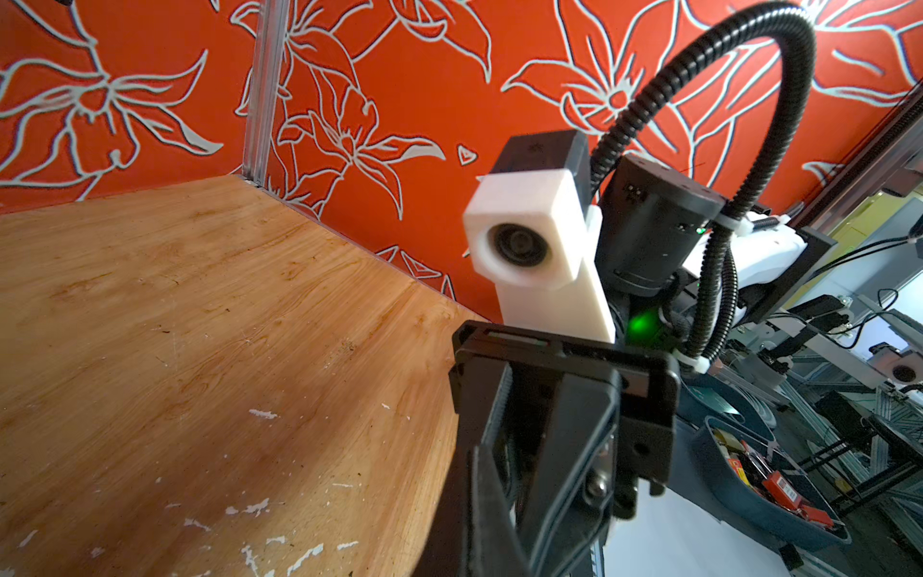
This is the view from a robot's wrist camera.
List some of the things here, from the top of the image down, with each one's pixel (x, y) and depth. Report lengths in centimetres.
- dark blue plastic bin: [750, 426]; 76.9 cm
- dark blue plastic bin: [725, 483]; 56.7 cm
- red tool: [781, 490]; 55.8 cm
- red tool: [813, 515]; 55.2 cm

